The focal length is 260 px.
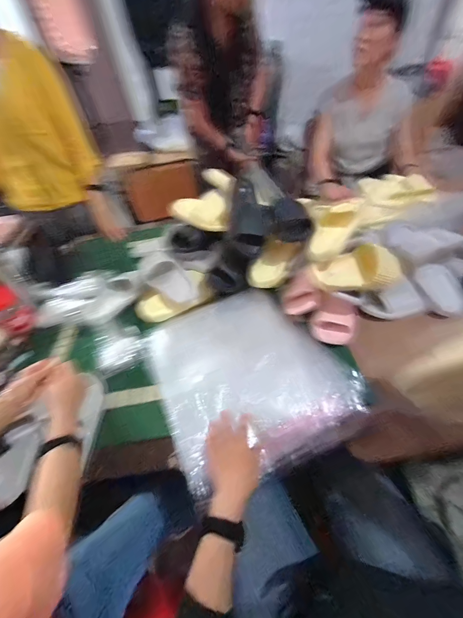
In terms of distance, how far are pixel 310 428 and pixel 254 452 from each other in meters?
0.12

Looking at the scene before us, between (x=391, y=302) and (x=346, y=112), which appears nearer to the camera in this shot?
(x=391, y=302)

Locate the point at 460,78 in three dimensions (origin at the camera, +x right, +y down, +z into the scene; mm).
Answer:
(1642, -1652, 1881)

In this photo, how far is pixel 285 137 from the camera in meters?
1.93

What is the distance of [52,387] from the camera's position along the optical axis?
54.9cm

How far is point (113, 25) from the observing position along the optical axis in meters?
1.61

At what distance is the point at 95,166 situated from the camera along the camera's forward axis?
104.3 centimetres

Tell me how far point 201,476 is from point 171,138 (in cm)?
200.6

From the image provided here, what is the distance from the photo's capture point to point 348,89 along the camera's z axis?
0.98m

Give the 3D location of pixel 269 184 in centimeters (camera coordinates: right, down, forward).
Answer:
(18.2, -60.1, 127.0)

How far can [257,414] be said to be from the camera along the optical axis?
0.53m

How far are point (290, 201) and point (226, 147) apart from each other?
70.3 cm

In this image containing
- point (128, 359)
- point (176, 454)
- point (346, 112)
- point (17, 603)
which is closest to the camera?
point (17, 603)

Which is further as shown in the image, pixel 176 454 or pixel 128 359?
pixel 128 359

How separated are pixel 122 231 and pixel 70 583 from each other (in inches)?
39.17

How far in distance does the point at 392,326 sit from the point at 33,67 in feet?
4.20

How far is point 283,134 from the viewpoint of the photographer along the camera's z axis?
1.94 meters

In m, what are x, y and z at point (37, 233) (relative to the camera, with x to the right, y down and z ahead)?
(-0.700, -0.273, 0.947)

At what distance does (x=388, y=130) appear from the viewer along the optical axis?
1124 mm

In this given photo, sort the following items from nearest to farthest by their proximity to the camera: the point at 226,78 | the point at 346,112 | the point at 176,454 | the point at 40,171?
the point at 176,454
the point at 40,171
the point at 346,112
the point at 226,78

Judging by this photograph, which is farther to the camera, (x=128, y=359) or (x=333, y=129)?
(x=333, y=129)

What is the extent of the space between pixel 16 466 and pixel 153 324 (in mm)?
402

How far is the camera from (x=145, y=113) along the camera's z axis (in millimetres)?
1879
